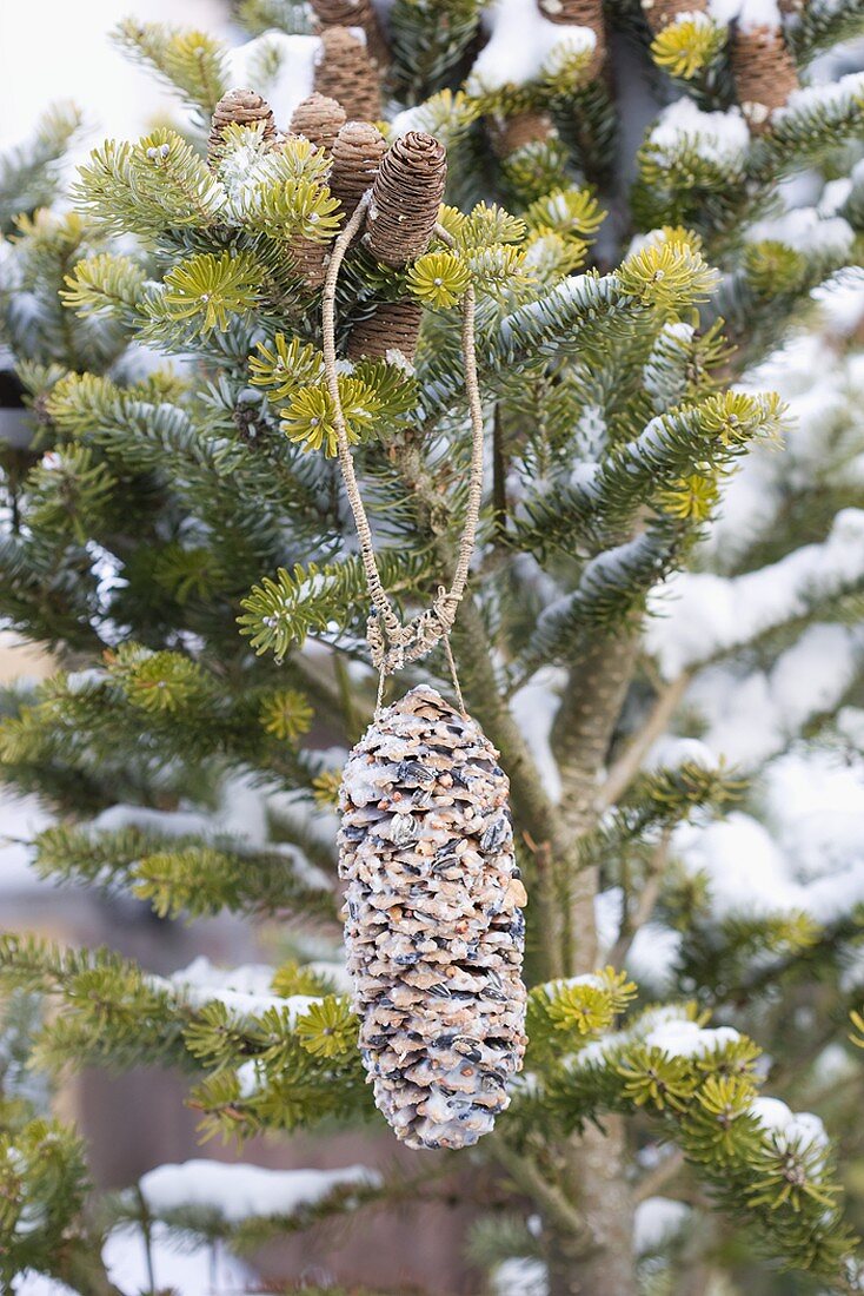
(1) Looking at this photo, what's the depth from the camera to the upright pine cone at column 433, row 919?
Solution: Roughly 22.7in
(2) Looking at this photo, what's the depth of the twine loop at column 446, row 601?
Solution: Roughly 24.1in
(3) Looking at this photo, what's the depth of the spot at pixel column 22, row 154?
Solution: Roughly 33.0in
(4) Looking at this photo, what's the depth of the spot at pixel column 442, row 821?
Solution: Roughly 22.9in
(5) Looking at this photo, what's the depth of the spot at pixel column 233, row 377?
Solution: Roughly 24.6in
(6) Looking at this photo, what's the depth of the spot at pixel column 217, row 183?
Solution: Roughly 22.1in
